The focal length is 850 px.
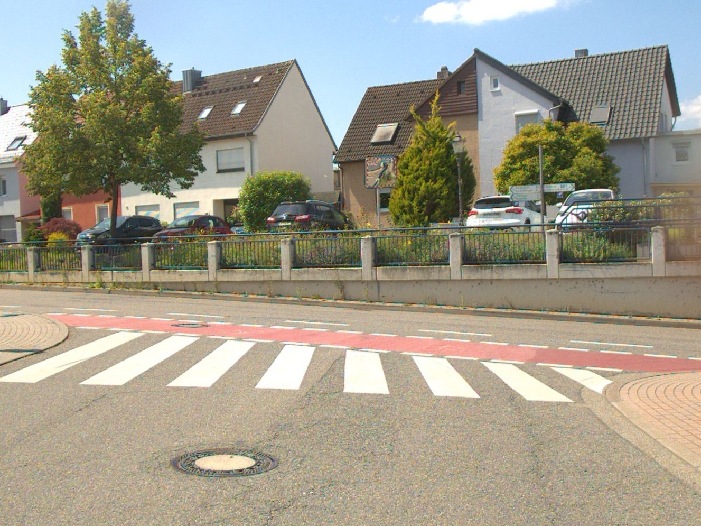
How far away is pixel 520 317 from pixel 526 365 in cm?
971

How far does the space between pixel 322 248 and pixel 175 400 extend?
650 inches

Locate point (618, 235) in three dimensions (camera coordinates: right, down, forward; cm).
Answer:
(697, -68, 2218)

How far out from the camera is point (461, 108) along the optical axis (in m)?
43.5

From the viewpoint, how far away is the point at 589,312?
2159cm

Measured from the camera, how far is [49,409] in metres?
8.15

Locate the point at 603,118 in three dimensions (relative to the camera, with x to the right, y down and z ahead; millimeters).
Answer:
(12167, -6657, 41056)

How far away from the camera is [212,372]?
34.7 feet

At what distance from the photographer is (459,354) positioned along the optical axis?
13.3m

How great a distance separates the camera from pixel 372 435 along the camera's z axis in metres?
7.10

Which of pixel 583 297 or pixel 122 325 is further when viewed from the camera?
pixel 583 297

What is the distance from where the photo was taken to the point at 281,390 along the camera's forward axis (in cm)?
924

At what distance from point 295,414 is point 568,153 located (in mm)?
31532

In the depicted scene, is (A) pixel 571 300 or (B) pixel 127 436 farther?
(A) pixel 571 300

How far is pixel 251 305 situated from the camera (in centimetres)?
2300

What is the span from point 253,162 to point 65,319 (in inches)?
1352

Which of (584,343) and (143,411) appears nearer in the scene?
(143,411)

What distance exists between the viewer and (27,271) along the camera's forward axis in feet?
98.5

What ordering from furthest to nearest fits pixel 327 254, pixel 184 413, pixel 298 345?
1. pixel 327 254
2. pixel 298 345
3. pixel 184 413

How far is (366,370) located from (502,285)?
39.4 feet

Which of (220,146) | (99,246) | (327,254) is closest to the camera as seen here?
(327,254)

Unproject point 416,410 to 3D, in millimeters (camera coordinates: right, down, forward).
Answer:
(632, 1353, 8232)

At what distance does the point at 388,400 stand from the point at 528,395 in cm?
171
